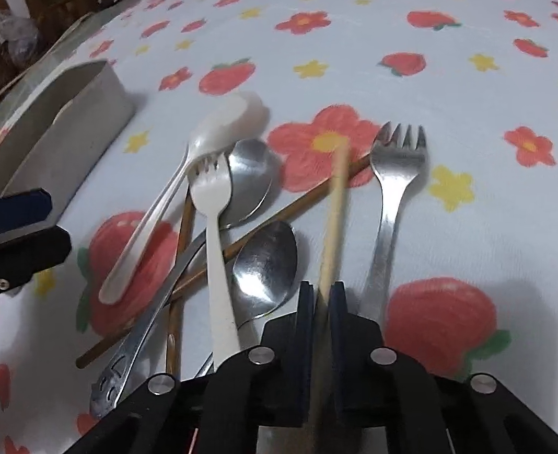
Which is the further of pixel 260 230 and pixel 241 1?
pixel 241 1

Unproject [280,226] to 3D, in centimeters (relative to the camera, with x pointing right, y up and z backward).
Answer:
(0.1, 0.0, -14.0)

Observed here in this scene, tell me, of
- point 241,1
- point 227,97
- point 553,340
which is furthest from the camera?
point 241,1

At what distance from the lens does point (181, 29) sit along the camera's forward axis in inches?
13.88

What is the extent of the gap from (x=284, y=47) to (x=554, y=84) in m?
0.232

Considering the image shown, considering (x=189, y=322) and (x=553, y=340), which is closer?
(x=553, y=340)

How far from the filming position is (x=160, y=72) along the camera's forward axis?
29.1cm

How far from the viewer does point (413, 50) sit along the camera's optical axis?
0.694ft

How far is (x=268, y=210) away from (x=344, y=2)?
0.276 metres

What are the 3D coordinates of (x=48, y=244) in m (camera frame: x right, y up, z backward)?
(-0.102, -0.009, -0.115)

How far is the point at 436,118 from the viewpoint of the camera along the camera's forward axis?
0.554 feet

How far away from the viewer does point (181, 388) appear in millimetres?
72

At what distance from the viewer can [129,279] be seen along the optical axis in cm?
16.3

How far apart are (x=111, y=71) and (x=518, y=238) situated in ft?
0.995

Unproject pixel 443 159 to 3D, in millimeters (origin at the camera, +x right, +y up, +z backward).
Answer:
(87, 36, -153)

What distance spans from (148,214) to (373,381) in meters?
0.147

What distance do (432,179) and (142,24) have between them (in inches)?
21.05

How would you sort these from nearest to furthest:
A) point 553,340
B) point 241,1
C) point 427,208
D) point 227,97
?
point 553,340, point 427,208, point 227,97, point 241,1

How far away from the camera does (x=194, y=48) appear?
0.989ft

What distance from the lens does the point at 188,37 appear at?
327 mm

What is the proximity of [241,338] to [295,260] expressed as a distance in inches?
1.63

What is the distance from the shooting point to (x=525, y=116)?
15.3cm
